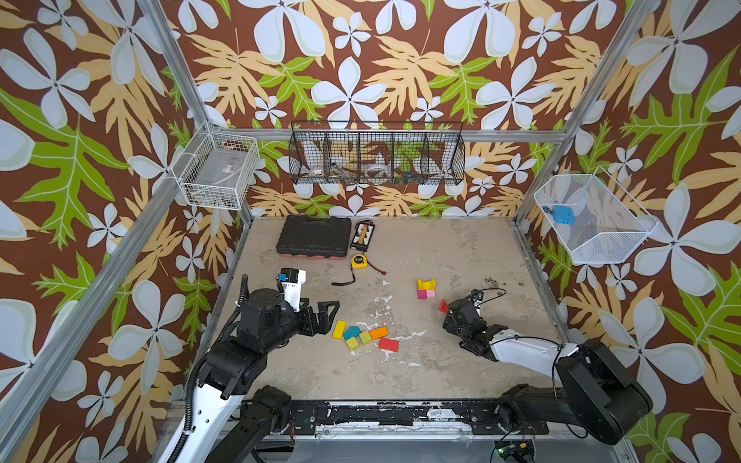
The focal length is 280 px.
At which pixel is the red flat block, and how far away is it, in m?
(384, 344), 0.888 m
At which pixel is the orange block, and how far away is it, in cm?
(382, 332), 90.6 cm
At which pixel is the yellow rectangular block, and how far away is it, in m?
(340, 328), 0.906 m
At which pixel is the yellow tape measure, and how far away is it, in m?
(360, 261), 1.055 m
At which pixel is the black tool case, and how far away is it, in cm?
(312, 240), 110.1 cm
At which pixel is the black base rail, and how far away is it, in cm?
(472, 418), 75.3 cm
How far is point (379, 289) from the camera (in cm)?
100.9
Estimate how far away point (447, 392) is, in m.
0.805
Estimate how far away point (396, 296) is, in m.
0.991
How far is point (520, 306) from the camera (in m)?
0.972
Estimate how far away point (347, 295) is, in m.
0.993
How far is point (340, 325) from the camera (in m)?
0.912
